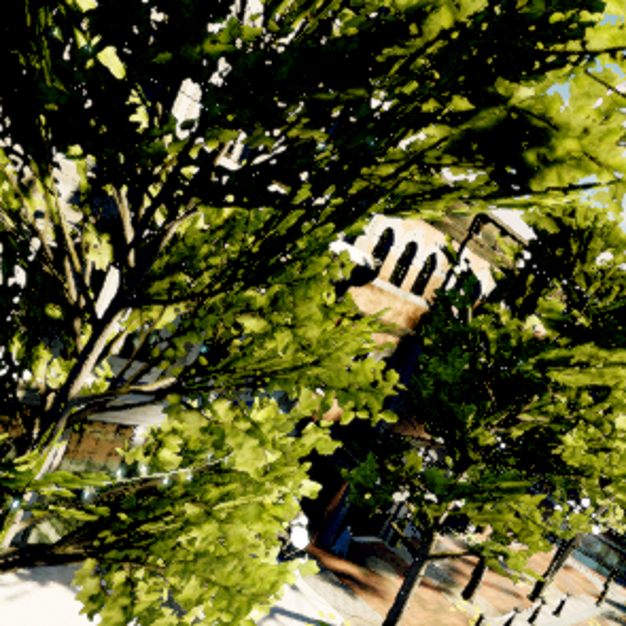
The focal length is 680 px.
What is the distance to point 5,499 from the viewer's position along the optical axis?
559 cm

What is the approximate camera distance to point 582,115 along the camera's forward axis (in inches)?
193

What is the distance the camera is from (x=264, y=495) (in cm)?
680

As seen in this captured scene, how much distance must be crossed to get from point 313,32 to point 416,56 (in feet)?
3.84

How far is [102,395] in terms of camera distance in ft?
23.3

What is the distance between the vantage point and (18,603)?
417 inches

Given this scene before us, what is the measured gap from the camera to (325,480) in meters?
17.9

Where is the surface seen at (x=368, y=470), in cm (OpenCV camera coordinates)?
(111, 323, 1338)

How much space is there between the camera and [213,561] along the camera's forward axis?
6.29 meters

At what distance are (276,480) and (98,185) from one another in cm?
300

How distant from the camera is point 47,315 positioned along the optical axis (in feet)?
28.9

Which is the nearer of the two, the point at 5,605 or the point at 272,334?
the point at 272,334

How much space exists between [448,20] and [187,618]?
5664 mm

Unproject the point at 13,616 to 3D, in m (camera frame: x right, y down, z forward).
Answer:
(-4.68, 4.80, 10.26)

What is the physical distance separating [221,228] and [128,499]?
3576mm

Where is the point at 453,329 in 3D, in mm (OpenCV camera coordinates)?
(2578, 390, 12487)

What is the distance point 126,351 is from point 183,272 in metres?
3.70

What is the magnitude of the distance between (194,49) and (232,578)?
4344 millimetres

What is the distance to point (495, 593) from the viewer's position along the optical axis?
20042mm
